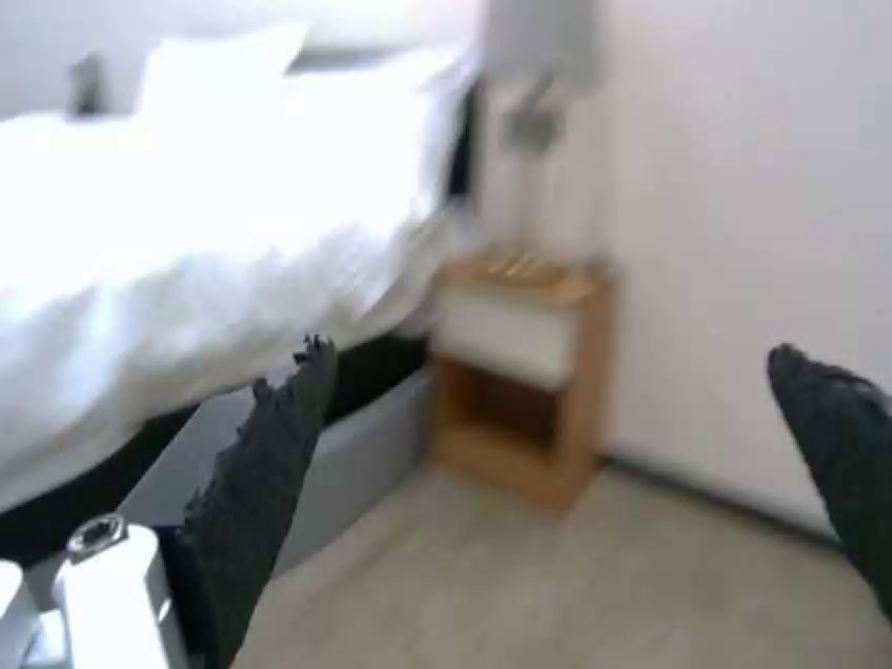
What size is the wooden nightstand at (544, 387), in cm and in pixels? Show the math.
Physical size ≈ 47.8 cm
Edges: (436, 372), (606, 397)
Size in pixels = √((606 - 436)² + (397 - 372)²) = 172 px
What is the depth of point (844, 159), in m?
1.163
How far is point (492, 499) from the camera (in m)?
1.364
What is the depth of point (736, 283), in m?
1.315
